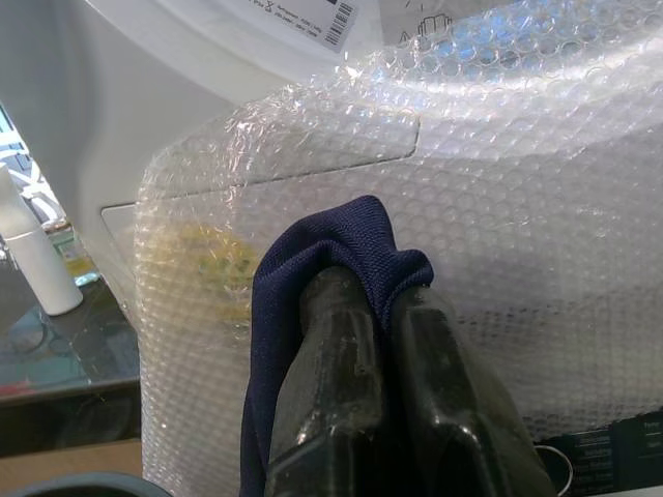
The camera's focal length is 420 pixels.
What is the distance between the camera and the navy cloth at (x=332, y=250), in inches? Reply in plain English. The camera sees the navy cloth at (x=332, y=250) at a depth of 3.8 inches.
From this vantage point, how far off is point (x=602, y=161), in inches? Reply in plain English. The photo places point (x=602, y=161) at a depth of 7.8 inches.
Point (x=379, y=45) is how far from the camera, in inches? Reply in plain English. The depth at point (x=379, y=45) is 8.0 inches.
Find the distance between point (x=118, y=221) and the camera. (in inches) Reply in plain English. The z-distance from the camera to point (x=118, y=221) is 9.0 inches.
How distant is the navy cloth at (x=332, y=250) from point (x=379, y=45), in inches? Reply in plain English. A straight line from point (x=379, y=45) to the navy cloth at (x=332, y=250) would be 5.8 inches long.
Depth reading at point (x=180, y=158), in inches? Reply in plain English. In this image, the depth of point (x=180, y=158) is roughly 8.1 inches.
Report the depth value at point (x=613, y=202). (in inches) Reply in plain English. From the lens, point (x=613, y=202) is about 8.1 inches away.
